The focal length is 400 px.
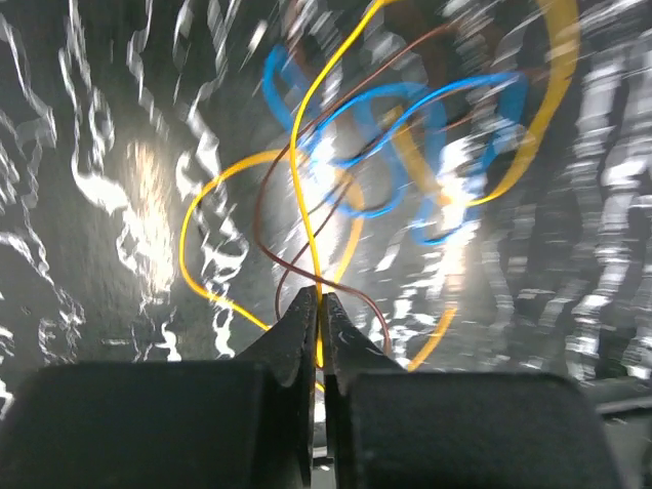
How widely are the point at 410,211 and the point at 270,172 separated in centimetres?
9.4

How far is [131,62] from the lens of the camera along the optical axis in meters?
0.210

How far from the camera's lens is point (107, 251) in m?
0.234

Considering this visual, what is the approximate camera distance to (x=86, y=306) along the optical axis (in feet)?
0.789

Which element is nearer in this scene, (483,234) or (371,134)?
(371,134)

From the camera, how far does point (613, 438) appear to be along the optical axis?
30mm

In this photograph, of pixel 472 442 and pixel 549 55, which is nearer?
pixel 472 442

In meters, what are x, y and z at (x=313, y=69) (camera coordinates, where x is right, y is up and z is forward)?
(-0.007, 0.100, 0.227)

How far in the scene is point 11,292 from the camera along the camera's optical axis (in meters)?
0.231

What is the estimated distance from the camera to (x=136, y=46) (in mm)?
208

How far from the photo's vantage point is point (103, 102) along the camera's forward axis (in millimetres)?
213

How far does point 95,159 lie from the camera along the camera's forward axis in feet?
0.720

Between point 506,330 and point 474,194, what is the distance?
0.114 meters

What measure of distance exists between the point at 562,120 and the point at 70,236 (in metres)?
0.316

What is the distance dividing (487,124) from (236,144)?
6.23 inches

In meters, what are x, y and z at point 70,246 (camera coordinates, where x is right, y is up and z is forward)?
(-0.148, -0.001, 0.229)

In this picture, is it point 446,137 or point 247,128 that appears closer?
point 247,128

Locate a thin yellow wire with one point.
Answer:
(295, 173)
